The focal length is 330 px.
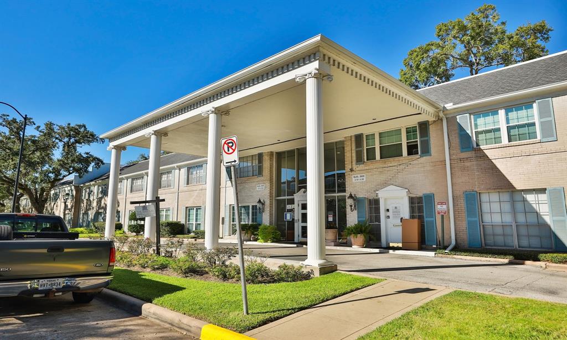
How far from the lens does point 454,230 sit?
486 inches

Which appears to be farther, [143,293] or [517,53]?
[517,53]

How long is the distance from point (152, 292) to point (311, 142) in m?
4.94

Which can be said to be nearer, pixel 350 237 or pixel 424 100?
pixel 424 100

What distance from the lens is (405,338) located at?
397 cm

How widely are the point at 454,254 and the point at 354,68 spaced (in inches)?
281

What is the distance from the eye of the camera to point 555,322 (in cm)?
434

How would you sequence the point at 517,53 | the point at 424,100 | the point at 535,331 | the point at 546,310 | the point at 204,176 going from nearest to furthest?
the point at 535,331 → the point at 546,310 → the point at 424,100 → the point at 204,176 → the point at 517,53

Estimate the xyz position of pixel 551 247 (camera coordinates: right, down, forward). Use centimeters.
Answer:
(862, 248, 1057)

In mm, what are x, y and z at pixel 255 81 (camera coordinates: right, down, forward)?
(-899, -2856, 10570)

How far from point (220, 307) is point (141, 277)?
12.6 feet

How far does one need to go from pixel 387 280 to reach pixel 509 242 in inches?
275

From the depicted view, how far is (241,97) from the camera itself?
11023 mm

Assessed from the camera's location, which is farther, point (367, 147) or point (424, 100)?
point (367, 147)

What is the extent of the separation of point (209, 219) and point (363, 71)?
6.98 metres

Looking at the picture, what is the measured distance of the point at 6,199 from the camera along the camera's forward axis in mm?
46875

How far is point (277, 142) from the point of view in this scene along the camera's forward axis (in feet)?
61.2

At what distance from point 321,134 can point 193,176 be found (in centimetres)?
1767

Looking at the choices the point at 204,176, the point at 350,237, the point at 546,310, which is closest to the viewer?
the point at 546,310

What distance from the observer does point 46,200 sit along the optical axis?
38.9 m

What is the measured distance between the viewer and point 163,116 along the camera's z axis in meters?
15.1

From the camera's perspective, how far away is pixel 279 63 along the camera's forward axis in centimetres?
962

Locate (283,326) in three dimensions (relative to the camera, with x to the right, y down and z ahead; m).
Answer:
(0.00, 2.17, 4.57)
